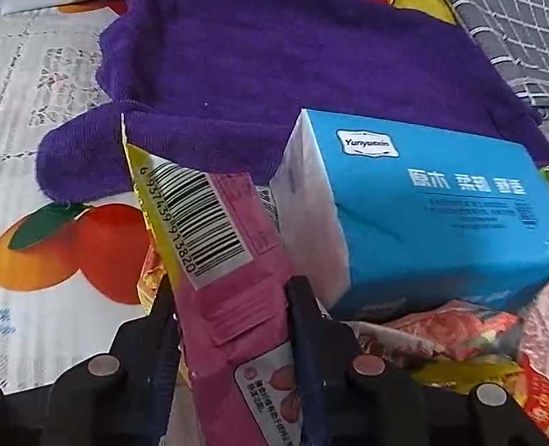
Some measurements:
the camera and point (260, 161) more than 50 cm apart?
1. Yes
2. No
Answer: 2. No
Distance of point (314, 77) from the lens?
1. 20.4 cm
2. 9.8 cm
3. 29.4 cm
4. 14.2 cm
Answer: 3. 29.4 cm
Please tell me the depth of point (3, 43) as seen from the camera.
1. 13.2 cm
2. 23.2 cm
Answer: 2. 23.2 cm
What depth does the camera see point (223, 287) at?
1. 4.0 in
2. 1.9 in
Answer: 1. 4.0 in
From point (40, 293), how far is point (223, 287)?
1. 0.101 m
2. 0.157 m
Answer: 1. 0.101 m
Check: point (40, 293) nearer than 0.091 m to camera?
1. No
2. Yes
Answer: 1. No
